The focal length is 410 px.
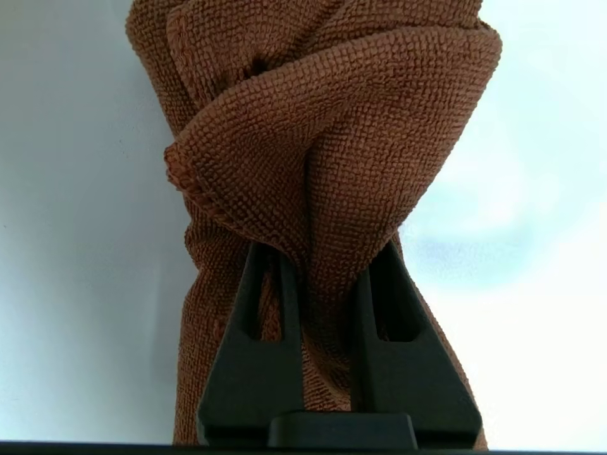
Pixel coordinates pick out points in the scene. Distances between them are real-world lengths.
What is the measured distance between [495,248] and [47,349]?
0.174 m

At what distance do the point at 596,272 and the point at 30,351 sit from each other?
0.719 feet

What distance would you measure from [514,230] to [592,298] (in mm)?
46

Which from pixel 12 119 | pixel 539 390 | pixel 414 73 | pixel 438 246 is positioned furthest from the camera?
pixel 539 390

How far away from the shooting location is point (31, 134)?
0.410 ft

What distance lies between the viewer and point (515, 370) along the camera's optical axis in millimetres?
173

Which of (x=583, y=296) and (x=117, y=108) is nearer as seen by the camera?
(x=117, y=108)

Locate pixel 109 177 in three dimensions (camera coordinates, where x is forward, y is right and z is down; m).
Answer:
(0.132, -0.064, -0.016)

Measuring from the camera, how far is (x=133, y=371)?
0.161 metres

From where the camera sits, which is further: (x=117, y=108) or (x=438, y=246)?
(x=438, y=246)

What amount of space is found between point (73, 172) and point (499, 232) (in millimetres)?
147

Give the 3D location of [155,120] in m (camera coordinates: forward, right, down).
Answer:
(0.126, -0.047, -0.034)

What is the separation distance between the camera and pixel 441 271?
0.153m

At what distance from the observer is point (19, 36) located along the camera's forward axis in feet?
0.376

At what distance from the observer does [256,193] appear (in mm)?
95

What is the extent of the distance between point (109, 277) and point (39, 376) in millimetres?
58

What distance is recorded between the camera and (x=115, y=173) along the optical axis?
13.1 centimetres

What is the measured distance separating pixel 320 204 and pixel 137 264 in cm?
8.2

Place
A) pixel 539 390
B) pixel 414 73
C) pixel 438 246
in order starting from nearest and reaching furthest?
1. pixel 414 73
2. pixel 438 246
3. pixel 539 390

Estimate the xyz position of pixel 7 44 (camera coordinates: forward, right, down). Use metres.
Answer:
(0.115, -0.087, -0.054)

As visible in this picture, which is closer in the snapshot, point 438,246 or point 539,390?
point 438,246

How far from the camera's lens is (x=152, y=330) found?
15.5cm

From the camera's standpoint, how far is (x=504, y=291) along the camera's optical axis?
0.518ft
